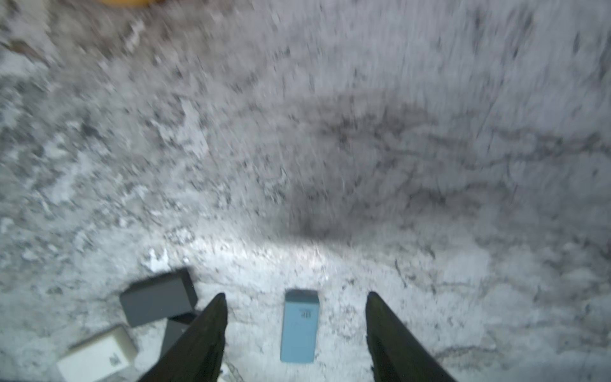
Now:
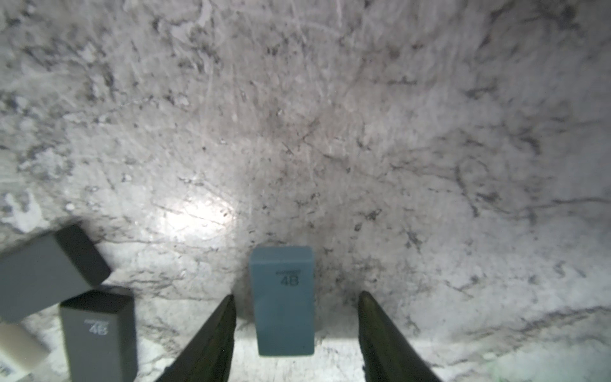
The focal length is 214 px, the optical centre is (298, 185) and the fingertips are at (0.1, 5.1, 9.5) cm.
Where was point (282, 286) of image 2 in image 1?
[301, 318]
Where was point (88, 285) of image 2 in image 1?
[191, 308]
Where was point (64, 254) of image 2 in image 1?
[183, 288]
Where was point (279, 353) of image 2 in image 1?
[292, 360]
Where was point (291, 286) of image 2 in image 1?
[306, 318]
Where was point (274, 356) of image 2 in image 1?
[289, 362]
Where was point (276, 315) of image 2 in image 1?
[295, 335]
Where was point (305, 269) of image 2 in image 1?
[315, 309]
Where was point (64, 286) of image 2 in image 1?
[176, 307]
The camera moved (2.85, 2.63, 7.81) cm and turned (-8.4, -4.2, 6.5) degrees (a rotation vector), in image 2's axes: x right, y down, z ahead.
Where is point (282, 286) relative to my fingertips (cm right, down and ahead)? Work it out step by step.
Same point in image 1: (301, 318)
Lens distortion: small
Corrected for the turn = (301, 318) rotated by (8.4, 4.2, -6.5) degrees = (328, 277)
Shift in x = 328 - 282 = 46 px
Pixels from centre = 328 - 298 = 30 px
Depth = (focal length * move right - pixels from centre * move ahead) / shift = (214 * 2.85 - 30 * 7.81) / 46 = (609.9 - 234.3) / 46 = 375.6 / 46 = 8.2 cm
Right of the camera: about -0.6 cm
Down from the camera: about 3.6 cm
Offset = (right, down, depth) - fingertips = (-0.6, 3.6, 8.2) - (0.1, 5.1, 9.5) = (-0.7, -1.5, -1.3) cm
Would closing now pinch that exact spot? no
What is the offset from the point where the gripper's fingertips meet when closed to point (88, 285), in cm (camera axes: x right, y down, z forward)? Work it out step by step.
Same point in image 1: (191, 308)
Lens distortion: small
Corrected for the turn = (191, 308) rotated by (8.4, 4.2, -6.5) degrees = (228, 276)
Shift in x = 228 - 88 = 140 px
Pixels from centre = 228 - 298 = -70 px
Depth = (focal length * move right - pixels from centre * move ahead) / shift = (214 * 2.85 - (-70) * 7.81) / 140 = (609.9 - (-546.7)) / 140 = 1156.6 / 140 = 8.3 cm
Right of the camera: about -8.1 cm
Down from the camera: about 3.6 cm
Offset = (right, down, depth) - fingertips = (-8.1, 3.6, 8.3) - (0.1, 5.1, 9.5) = (-8.2, -1.5, -1.2) cm
Would closing now pinch that exact spot? no
